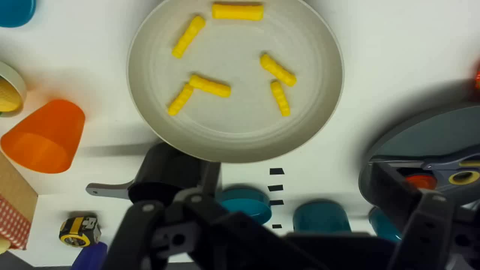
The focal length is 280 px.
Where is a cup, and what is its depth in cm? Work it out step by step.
Pixel: (39, 143)
Endpoints: (30, 114), (69, 166)
Size in the image = √((69 − 30)² + (166 − 114)²) = 65 px
Physical size ≈ 7.6 cm
Distance = focal length × physical size / size in the image = 280 × 7.6 / 65 = 32.7 cm
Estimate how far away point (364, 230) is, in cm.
62.4
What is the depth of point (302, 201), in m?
0.547
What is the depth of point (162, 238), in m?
0.109
